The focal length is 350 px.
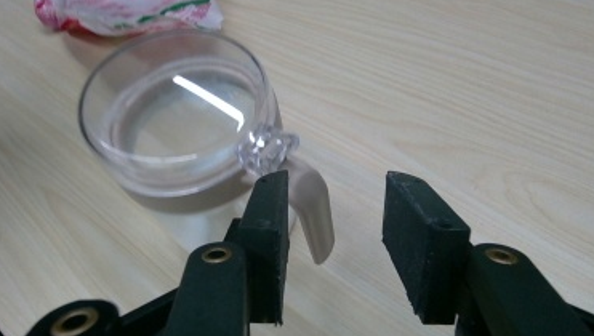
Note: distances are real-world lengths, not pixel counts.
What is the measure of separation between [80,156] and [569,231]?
33.8cm

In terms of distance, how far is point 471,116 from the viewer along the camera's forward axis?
25.5cm

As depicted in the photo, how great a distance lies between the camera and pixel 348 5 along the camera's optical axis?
349 millimetres

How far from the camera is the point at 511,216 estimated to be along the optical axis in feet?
0.683

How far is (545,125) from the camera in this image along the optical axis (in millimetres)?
244

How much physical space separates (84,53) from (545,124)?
1.332 ft

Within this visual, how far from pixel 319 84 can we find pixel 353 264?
0.154m

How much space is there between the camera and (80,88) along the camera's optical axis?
31.5cm

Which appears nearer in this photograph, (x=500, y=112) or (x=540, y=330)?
(x=540, y=330)

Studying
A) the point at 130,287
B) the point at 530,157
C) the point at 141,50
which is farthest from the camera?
the point at 530,157

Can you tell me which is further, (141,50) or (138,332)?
(141,50)

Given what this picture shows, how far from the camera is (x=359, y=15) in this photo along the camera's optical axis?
338mm

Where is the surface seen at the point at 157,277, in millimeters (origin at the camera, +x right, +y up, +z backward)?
(-84, -66, -208)

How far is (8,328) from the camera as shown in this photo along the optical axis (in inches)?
7.87

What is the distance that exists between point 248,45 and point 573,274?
0.978 ft

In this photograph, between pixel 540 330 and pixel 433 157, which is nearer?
pixel 540 330

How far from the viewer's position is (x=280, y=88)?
0.951ft

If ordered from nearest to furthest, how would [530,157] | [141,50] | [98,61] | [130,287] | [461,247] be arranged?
[461,247] < [141,50] < [130,287] < [530,157] < [98,61]

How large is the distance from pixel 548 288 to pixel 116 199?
25.1cm

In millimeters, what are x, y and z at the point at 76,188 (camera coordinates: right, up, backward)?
(-159, -15, -253)

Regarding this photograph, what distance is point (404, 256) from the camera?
0.086m

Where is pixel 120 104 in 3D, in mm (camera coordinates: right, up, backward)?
(-80, 29, -160)

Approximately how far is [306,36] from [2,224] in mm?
280
